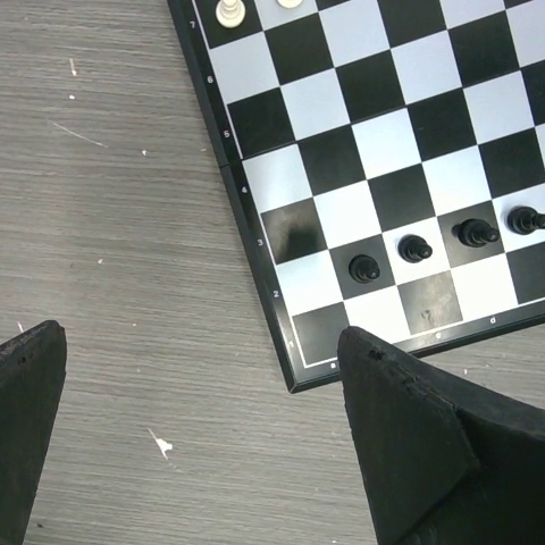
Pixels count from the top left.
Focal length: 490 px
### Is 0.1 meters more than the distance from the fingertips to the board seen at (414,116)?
No

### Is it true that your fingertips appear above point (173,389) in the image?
Yes

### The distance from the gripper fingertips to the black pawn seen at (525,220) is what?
21.6 centimeters

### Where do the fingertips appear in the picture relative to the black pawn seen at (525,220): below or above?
Below

